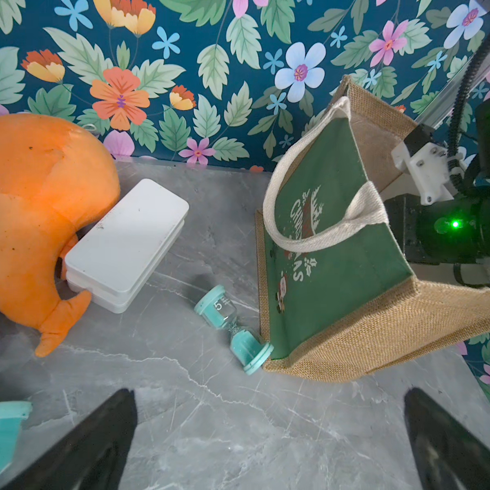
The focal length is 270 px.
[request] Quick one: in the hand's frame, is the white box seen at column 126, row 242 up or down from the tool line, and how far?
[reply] In the gripper's frame, the vertical correction needed to align with the white box seen at column 126, row 242 is 41 millimeters down.
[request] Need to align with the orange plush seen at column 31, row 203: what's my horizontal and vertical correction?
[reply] The move is 224 millimeters left and 7 millimeters up.
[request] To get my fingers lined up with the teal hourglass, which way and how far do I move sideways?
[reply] Just about 51 millimeters left.
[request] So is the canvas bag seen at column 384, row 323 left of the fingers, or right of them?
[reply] Easy: right.
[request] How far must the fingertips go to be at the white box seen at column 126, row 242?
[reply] Estimated at 258 millimeters.
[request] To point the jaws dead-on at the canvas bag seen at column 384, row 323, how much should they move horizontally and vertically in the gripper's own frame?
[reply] In the gripper's own frame, pointing the fingers straight at the canvas bag seen at column 384, row 323 calls for a shift of 102 millimeters right and 86 millimeters down.
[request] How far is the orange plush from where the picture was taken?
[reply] The depth is 253 millimeters.
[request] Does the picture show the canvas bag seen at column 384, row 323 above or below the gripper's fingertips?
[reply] The canvas bag seen at column 384, row 323 appears above the gripper's fingertips in the picture.
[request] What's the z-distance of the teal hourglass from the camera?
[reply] It's roughly 335 millimeters from the lens.
